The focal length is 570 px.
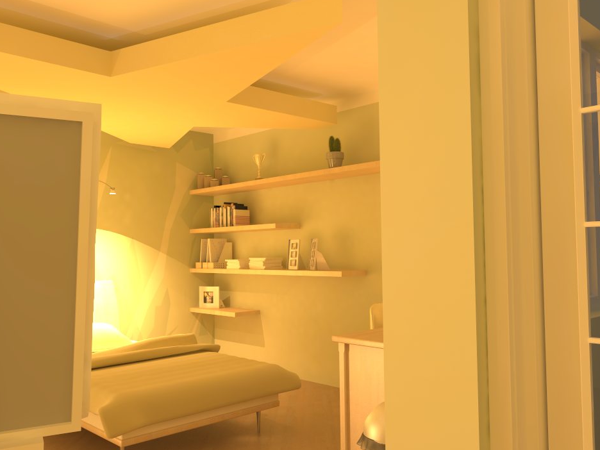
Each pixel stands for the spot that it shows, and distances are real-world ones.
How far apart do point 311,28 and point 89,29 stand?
139cm

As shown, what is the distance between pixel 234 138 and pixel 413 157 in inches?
164

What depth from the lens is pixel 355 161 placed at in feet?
15.2

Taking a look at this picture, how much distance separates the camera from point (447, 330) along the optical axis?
172 cm

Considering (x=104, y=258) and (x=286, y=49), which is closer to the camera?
(x=286, y=49)

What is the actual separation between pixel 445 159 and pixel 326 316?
10.6ft

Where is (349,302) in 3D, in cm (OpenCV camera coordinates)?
(40, 64, 465)

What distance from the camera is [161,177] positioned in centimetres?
563

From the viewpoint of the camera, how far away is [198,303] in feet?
19.3

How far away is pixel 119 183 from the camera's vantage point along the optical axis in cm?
533

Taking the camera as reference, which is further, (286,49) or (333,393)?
(333,393)

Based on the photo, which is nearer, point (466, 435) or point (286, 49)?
point (466, 435)

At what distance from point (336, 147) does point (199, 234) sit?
2.06 m

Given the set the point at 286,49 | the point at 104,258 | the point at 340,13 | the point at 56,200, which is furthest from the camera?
the point at 104,258

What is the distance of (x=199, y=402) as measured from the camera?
10.1 feet

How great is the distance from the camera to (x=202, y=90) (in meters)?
3.59

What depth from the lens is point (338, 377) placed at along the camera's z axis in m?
4.72

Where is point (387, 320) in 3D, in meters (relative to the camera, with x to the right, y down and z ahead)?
(0.29, 0.32, 1.88)

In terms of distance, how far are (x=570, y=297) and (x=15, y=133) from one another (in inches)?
58.7

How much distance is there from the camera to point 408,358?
182cm

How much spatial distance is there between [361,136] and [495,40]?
114 inches

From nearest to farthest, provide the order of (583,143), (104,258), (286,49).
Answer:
(583,143), (286,49), (104,258)

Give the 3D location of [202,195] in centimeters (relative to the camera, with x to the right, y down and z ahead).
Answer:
(-102, -31, 595)
